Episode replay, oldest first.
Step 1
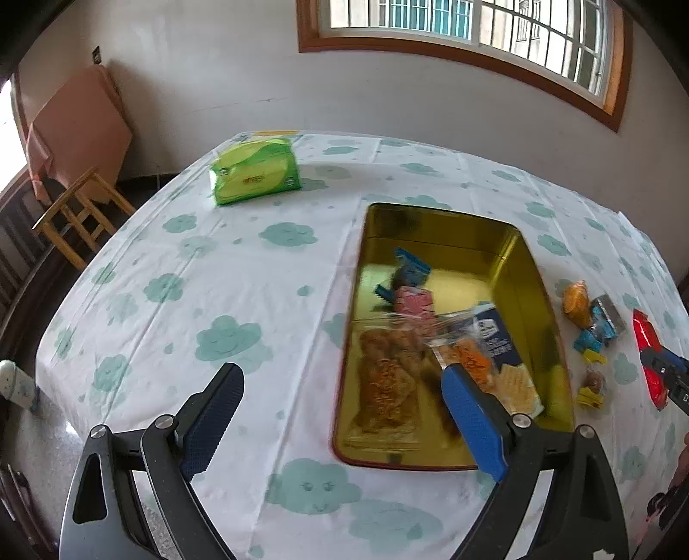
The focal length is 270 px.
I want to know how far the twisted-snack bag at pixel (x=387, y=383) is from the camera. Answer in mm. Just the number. 169
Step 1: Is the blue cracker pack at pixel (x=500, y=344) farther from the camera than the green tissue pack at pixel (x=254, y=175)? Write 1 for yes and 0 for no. 0
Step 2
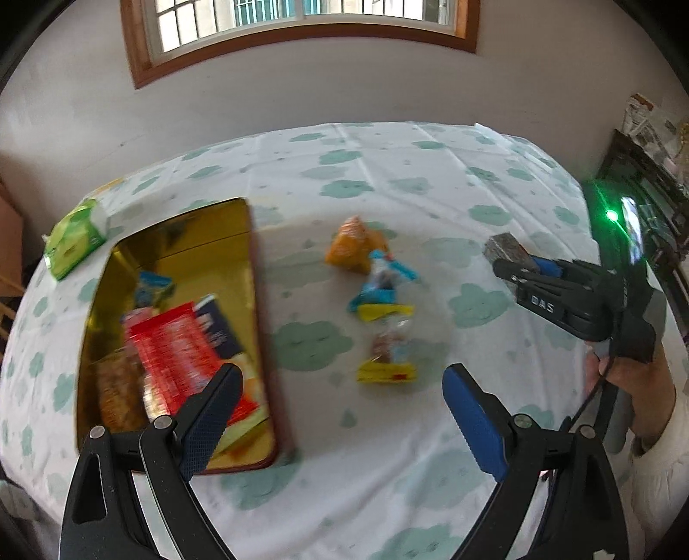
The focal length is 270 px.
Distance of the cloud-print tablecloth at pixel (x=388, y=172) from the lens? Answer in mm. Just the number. 353
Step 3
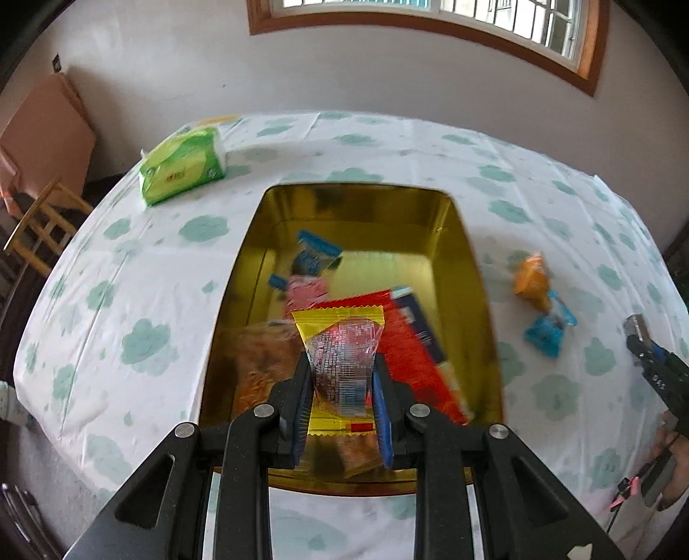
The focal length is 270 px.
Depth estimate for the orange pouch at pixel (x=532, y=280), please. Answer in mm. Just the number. 192
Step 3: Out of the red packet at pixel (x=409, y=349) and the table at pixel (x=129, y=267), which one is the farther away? table
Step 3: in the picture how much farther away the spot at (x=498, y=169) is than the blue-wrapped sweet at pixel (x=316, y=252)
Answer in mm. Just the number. 126
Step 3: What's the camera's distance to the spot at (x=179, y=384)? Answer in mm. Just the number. 180
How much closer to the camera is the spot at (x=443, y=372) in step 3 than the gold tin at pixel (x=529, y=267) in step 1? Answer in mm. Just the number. 50
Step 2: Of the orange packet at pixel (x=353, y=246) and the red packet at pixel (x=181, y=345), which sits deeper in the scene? orange packet
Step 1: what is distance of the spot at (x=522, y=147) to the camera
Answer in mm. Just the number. 870
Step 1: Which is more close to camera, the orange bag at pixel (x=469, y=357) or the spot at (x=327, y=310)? orange bag at pixel (x=469, y=357)
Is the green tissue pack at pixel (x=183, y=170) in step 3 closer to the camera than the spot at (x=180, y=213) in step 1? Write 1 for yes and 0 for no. 1
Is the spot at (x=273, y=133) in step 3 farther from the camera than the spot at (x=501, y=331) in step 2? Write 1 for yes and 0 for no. 1
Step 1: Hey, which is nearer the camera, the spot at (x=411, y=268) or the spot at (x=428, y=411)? spot at (x=428, y=411)
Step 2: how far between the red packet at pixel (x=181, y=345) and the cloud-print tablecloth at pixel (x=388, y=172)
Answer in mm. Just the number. 337
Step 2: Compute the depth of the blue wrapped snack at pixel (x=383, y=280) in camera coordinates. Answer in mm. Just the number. 212
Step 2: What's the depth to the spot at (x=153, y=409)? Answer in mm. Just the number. 139
